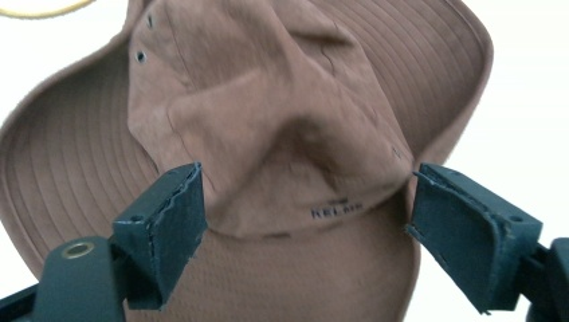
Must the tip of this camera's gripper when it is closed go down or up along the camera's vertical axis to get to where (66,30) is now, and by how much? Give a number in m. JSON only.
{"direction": "up", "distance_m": 0.138}

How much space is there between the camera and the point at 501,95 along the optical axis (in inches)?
11.29

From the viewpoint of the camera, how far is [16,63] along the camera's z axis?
27.9 centimetres

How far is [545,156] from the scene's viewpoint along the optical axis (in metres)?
0.276

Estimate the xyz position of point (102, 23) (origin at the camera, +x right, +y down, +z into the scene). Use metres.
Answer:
(-0.186, -0.141, 0.296)

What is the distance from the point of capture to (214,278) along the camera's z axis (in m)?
0.215

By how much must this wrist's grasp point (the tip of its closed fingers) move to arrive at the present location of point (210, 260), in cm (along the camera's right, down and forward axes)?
(-6.4, 6.8, 10.5)

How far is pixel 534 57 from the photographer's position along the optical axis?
0.987 ft

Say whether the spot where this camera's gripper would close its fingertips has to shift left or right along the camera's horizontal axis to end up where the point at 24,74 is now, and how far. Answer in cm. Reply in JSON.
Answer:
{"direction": "left", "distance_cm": 25.7}

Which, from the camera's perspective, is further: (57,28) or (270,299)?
(57,28)

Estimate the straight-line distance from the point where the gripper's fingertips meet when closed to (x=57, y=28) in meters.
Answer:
0.329

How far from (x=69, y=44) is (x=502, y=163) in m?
0.437

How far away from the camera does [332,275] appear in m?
0.218

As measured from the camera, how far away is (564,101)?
0.287 m

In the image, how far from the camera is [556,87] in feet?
0.954

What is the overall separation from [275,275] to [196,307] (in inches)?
2.41

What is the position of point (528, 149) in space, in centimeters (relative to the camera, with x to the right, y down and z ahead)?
(23.3, -1.1, 27.6)

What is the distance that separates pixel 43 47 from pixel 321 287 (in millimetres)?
342

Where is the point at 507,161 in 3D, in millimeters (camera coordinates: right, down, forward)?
(212, 1, 274)

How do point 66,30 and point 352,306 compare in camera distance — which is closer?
point 352,306

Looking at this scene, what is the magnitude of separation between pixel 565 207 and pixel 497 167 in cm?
6.9

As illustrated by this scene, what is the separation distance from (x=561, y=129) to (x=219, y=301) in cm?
34.9

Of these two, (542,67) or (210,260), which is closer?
(210,260)

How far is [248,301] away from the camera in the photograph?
212 millimetres

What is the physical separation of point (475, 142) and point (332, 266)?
0.605 feet
